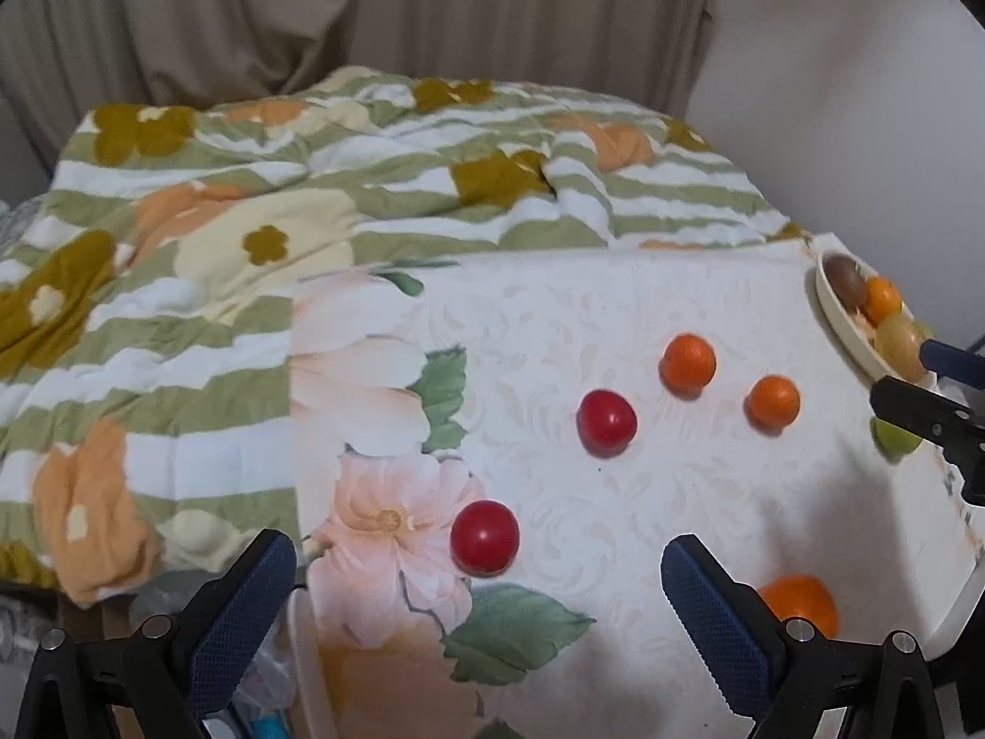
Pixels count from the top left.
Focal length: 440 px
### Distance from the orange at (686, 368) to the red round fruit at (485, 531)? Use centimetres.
15.4 centimetres.

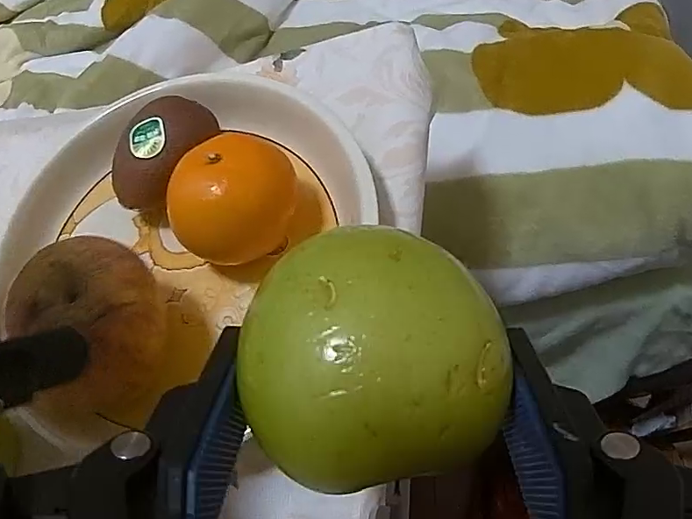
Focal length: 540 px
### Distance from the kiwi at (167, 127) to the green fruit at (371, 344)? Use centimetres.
19.0 centimetres.

